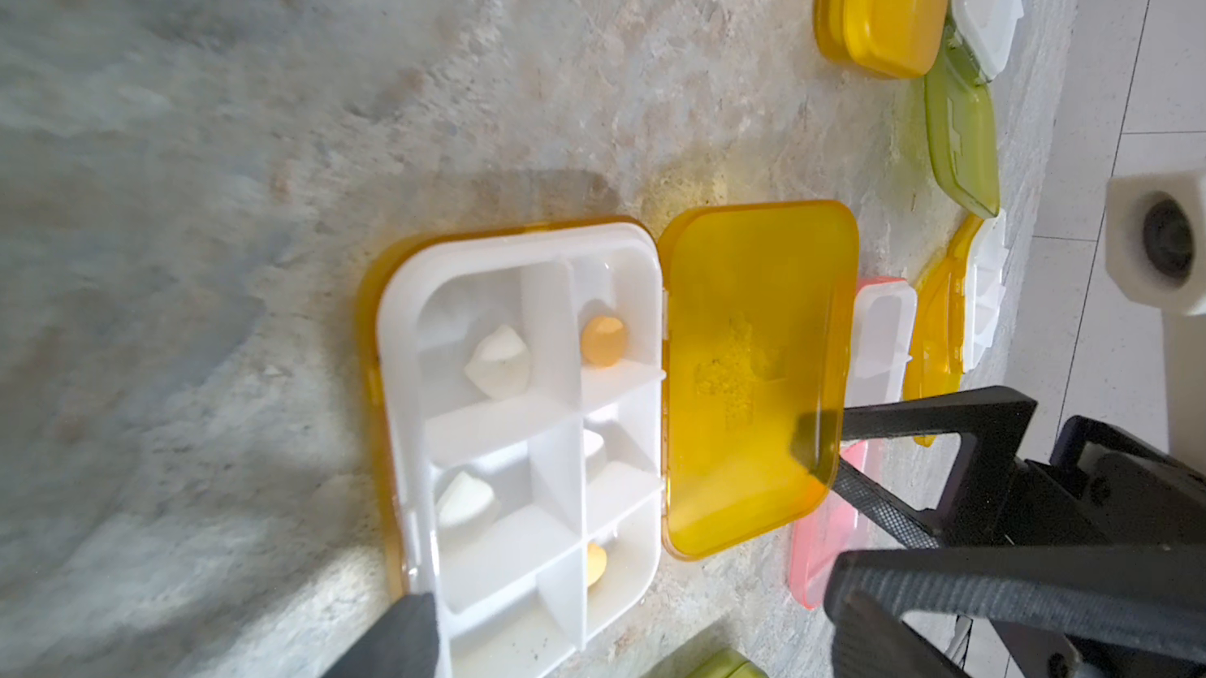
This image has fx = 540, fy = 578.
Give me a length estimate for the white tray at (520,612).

9.5 cm

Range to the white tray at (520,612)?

12.5 cm

